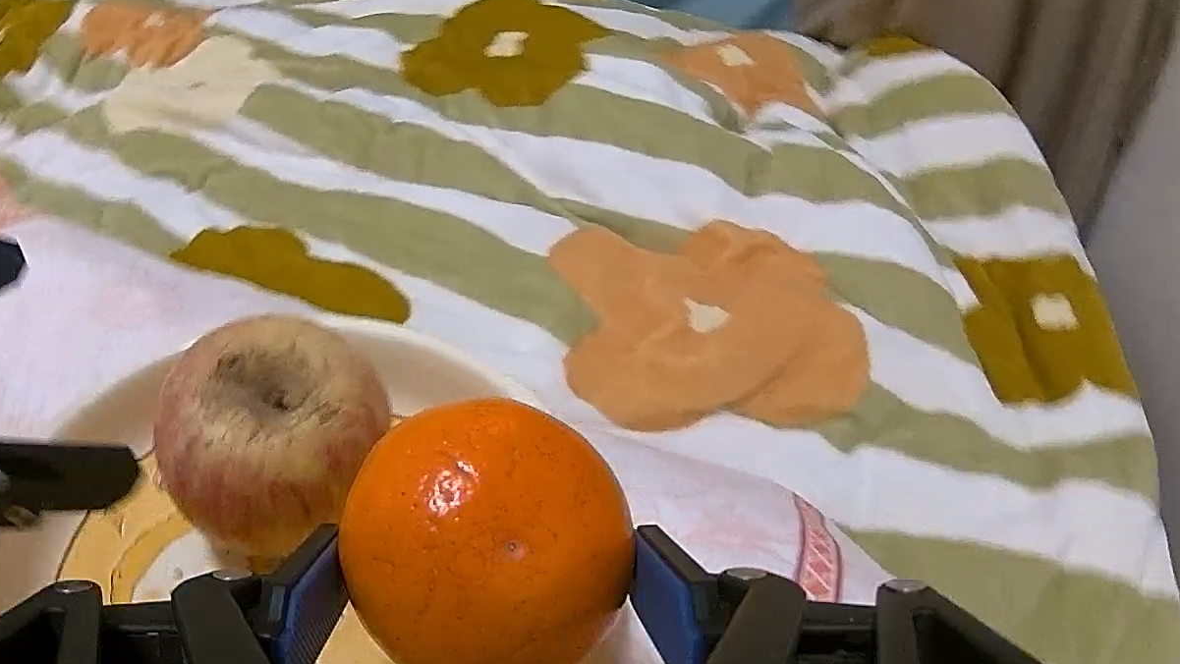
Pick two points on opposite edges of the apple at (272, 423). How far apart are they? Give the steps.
Actual size: about 6.8 cm
Edge pixels: (186, 518), (347, 342)
Size in the image = sqrt((347 - 186)^2 + (518 - 342)^2) = 239 px
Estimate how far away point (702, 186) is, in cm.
65.5
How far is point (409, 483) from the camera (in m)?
0.125
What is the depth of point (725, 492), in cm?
25.6
